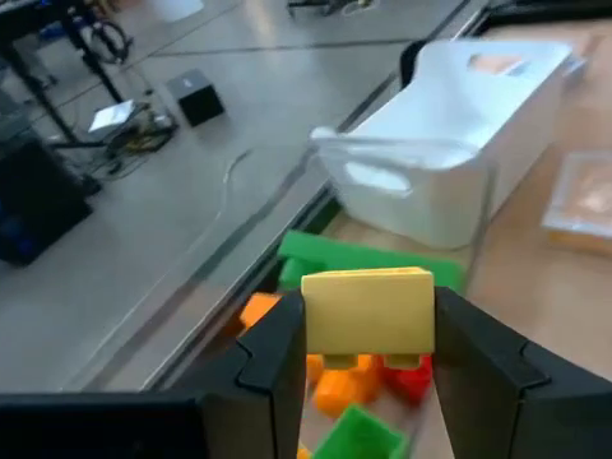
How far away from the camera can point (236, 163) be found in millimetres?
2260

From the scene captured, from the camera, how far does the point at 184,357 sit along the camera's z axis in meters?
0.287

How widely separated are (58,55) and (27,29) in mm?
877

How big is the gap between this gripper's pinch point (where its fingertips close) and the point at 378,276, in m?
0.015

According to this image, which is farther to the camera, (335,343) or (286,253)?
(286,253)

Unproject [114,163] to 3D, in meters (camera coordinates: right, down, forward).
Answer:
(-1.288, -0.442, 2.860)

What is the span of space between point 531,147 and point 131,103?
323.4 centimetres

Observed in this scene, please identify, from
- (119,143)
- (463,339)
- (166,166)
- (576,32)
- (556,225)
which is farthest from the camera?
(119,143)

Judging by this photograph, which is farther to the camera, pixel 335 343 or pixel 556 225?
pixel 556 225

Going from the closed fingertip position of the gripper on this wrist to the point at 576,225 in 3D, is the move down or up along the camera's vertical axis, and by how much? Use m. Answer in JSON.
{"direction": "up", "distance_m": 0.023}

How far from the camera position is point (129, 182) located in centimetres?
254.9

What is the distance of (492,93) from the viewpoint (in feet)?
1.233

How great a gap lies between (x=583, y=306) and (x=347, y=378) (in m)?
0.151

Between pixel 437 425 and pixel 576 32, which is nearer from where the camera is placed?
pixel 437 425

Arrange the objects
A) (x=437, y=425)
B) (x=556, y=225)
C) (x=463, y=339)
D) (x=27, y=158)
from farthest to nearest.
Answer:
(x=27, y=158) > (x=556, y=225) > (x=437, y=425) > (x=463, y=339)

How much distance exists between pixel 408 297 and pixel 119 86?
3.893 metres

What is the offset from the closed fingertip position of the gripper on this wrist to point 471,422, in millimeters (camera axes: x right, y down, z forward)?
(14, 16, -33)

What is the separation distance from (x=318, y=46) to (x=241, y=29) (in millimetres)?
1406

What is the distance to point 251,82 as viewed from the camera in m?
3.182

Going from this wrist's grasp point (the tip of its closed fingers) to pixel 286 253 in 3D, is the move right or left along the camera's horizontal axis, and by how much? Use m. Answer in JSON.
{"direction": "left", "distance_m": 0.031}

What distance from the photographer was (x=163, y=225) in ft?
6.792

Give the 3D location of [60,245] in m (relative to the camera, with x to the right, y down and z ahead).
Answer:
(-1.286, 0.084, 2.238)

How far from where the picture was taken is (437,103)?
386mm

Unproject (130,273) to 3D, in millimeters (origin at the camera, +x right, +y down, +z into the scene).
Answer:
(-766, 194, 1855)

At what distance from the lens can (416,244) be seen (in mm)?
316

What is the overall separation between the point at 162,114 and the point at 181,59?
139.5cm

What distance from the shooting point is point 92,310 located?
68.91 inches
